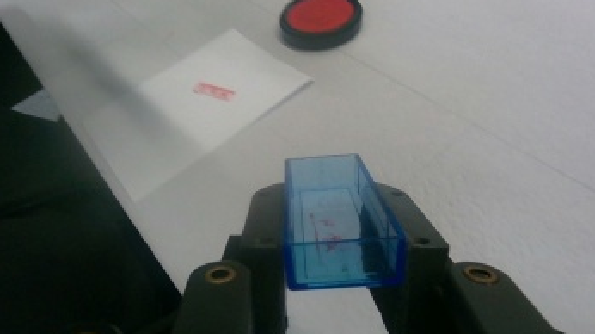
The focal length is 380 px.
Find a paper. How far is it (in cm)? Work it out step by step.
Pixel: (171, 121)
Edge pixels: (108, 162), (267, 53)
Apparent size = sqrt((267 - 108)^2 + (162 - 53)^2) = 193 px
True size: about 15.0 cm
Depth = focal length * true size / apparent size = 380 * 15.0 / 193 = 29.5 cm
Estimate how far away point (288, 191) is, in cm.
11.3
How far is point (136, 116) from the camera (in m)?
0.288
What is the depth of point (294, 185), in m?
0.135
